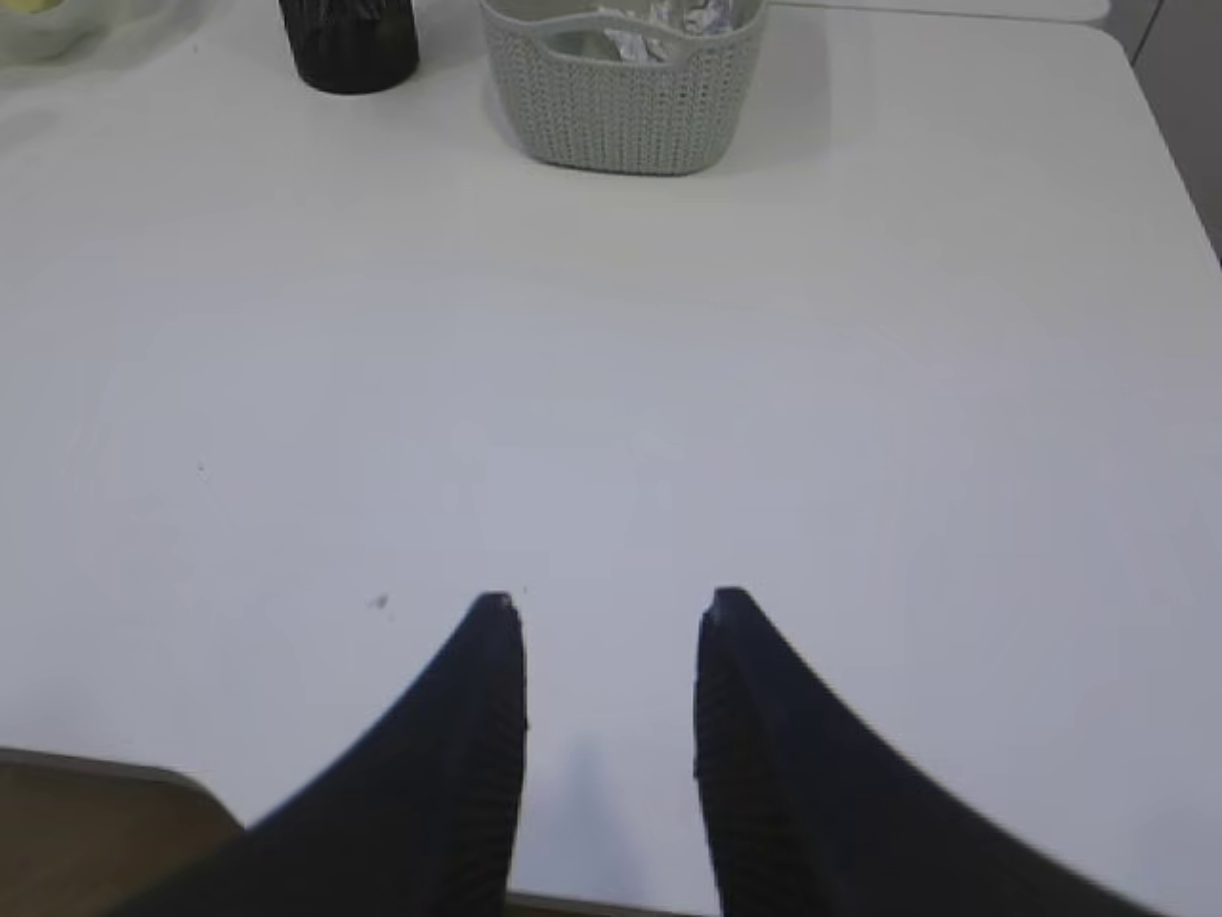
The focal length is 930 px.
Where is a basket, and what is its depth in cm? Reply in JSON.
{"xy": [583, 113], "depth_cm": 50.6}
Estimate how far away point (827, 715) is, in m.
0.087
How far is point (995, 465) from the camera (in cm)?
41.6
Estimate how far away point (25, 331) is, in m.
0.464
